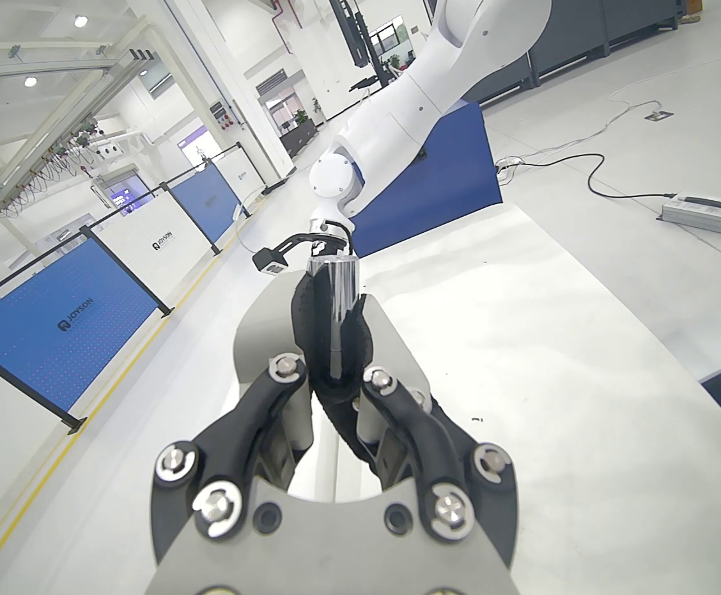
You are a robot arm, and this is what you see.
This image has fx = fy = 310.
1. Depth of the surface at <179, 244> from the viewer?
about 3.89 m
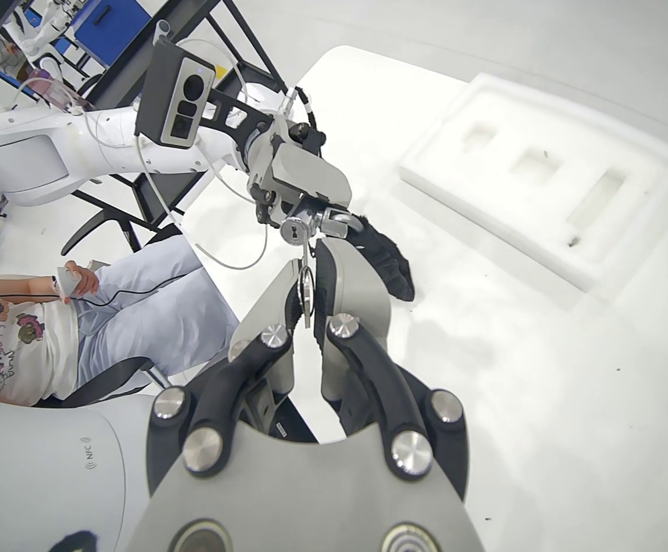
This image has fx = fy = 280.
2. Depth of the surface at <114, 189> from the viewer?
about 2.05 m
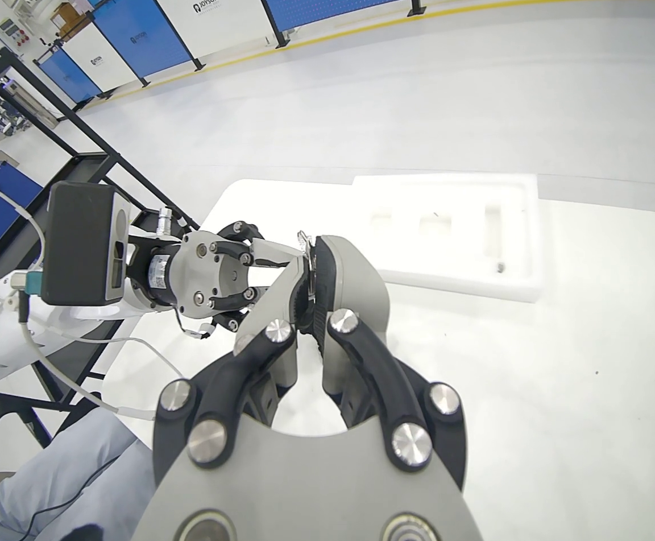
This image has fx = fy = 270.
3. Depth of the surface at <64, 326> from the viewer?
about 0.24 m
